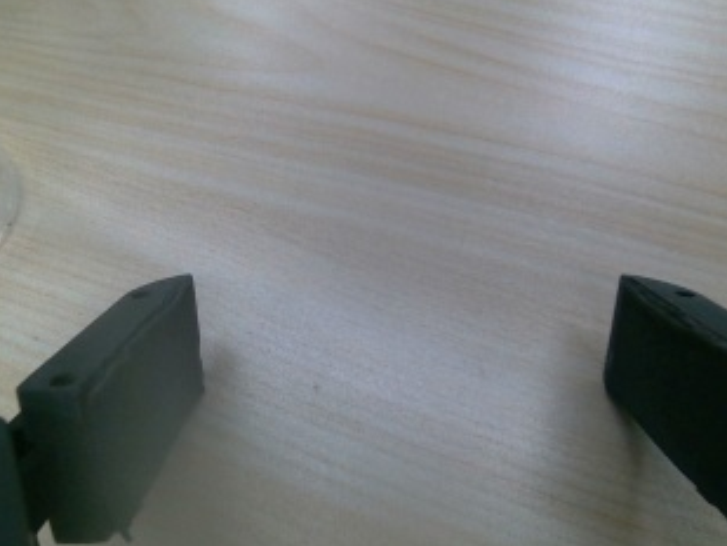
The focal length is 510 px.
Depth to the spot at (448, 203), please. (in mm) Approximately 128 millimetres.
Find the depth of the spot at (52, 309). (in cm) About 11.4 centimetres from the camera.
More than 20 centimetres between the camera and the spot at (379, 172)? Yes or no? no
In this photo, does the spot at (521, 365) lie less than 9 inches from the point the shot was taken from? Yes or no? yes
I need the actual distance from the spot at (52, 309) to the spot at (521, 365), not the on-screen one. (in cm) About 10.4 centimetres apart.
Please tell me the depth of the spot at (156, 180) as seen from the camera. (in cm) I'd estimate 13.1 centimetres.
